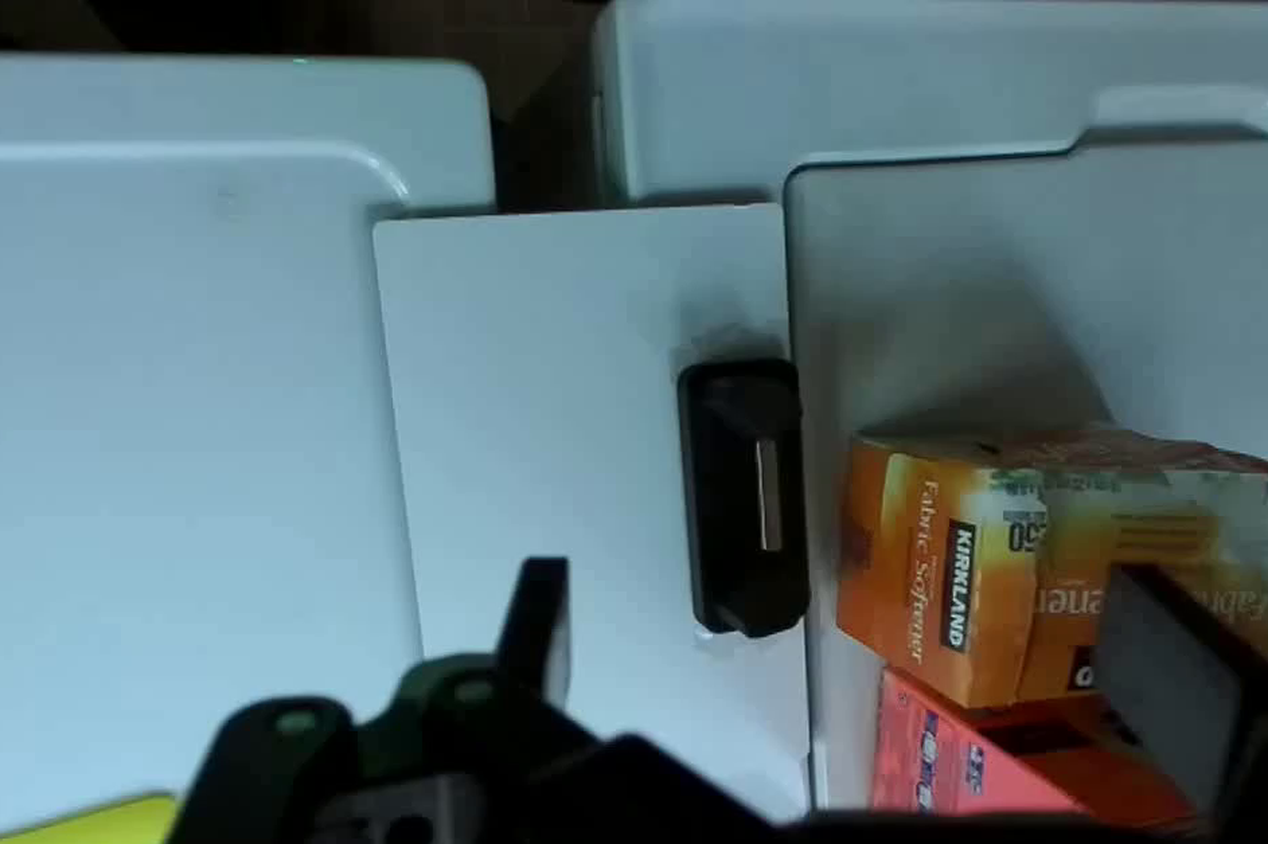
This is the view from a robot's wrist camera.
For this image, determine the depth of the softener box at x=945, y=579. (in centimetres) Depth: 44.2 centimetres.
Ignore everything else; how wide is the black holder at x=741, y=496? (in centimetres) About 6.0 centimetres across.
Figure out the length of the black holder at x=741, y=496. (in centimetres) 13.6 centimetres end to end.
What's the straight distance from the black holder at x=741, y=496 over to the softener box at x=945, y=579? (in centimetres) Somewhere around 10.8 centimetres.
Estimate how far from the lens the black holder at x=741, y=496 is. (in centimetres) Somewhere near 49.6 centimetres.
